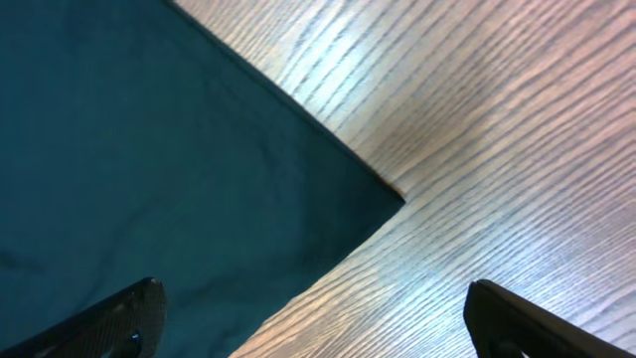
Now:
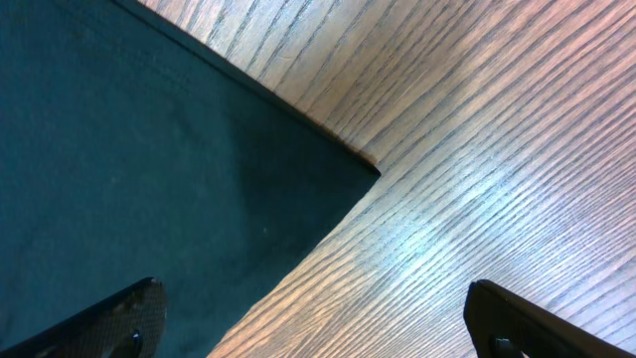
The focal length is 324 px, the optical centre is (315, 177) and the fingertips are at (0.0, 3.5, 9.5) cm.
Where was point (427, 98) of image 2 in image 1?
[446, 150]
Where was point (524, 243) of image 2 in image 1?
[520, 275]
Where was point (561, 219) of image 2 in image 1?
[552, 258]
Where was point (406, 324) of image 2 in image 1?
[416, 339]
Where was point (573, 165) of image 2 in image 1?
[560, 214]
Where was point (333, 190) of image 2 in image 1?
[368, 210]
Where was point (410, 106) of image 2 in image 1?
[432, 154]
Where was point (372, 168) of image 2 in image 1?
[399, 197]
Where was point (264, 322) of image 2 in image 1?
[295, 320]
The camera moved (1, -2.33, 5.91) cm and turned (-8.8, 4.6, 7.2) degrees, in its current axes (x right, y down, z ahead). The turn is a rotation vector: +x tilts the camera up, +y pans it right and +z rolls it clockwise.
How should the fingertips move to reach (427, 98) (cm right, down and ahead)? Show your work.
Match in image 1: (446, 150)
Lens distortion: small
With the camera's turn undone = (446, 150) rotated by (8.8, -4.6, -7.2) degrees = (412, 86)
Shift in x = 412 - 427 = -15 px
Pixels from centre = 412 - 315 = 97 px
Depth = (focal length * move right - pixels from centre * move ahead) / shift = (324 * 1 - 97 * 5.91) / (-15) = (324 - 573.27) / (-15) = -249.27 / (-15) = 16.6 cm
Right of the camera = (x - centre x) * depth / focal length = (427 - 315) * 16.6 / 324 = 5.7 cm
Down from the camera = (y - centre y) * depth / focal length = (98 - 177) * 16.6 / 324 = -4.0 cm
From the fingertips = (right, down, depth) - fingertips = (5.7, -4.0, 16.6) - (0.0, 3.5, 9.5) = (5.7, -7.5, 7.1) cm
Would the fingertips close on that exact spot? no
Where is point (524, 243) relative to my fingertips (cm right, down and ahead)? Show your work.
Match in image 1: (520, 275)
Lens distortion: small
With the camera's turn undone = (520, 275) rotated by (8.8, -4.6, -7.2) degrees = (487, 197)
Shift in y = 197 - 243 = -46 px
Pixels from centre = 197 - 177 = 20 px
Depth = (focal length * move down - pixels from centre * move ahead) / shift = (324 * (-2.33) - 20 * 5.91) / (-46) = (-754.92 - 118.2) / (-46) = -873.12 / (-46) = 19.0 cm
Right of the camera = (x - centre x) * depth / focal length = (524 - 315) * 19.0 / 324 = 12.3 cm
Down from the camera = (y - centre y) * depth / focal length = (243 - 177) * 19.0 / 324 = 3.9 cm
From the fingertips = (right, down, depth) - fingertips = (12.3, 3.9, 19.0) - (0.0, 3.5, 9.5) = (12.3, 0.4, 9.5) cm
Would the fingertips close on that exact spot? no
